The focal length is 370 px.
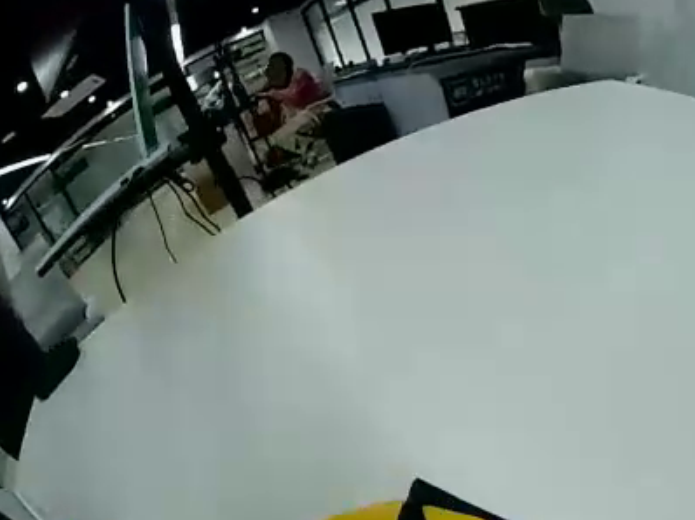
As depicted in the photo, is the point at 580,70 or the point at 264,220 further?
the point at 580,70

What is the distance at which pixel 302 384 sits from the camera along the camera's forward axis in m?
0.183

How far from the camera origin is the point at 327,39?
5.462 meters

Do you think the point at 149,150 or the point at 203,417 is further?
the point at 149,150

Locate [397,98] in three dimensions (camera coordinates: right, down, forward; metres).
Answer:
(0.257, -0.978, 2.045)

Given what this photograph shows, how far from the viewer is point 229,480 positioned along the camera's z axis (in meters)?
0.149

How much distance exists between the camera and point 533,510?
9.0 cm

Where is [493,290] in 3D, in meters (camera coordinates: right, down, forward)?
(0.079, 0.015, 0.188)

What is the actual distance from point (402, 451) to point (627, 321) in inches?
4.84

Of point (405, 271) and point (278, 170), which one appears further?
point (278, 170)

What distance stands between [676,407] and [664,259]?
0.341 feet

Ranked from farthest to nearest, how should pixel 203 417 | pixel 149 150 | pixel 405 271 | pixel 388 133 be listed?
pixel 388 133 > pixel 149 150 > pixel 405 271 > pixel 203 417

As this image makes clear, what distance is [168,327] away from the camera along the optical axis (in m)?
0.304

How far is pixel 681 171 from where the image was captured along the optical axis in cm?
22.6

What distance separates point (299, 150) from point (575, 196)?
126.19 inches

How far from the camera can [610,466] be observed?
90 millimetres

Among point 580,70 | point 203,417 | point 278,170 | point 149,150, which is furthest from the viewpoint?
point 278,170

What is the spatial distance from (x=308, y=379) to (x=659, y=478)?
0.169 metres

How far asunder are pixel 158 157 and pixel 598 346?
538mm

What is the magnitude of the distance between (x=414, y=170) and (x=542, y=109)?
266 millimetres

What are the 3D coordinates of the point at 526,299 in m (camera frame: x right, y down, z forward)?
(0.092, 0.018, 0.174)

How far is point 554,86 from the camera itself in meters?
1.654

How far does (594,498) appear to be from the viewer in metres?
0.083
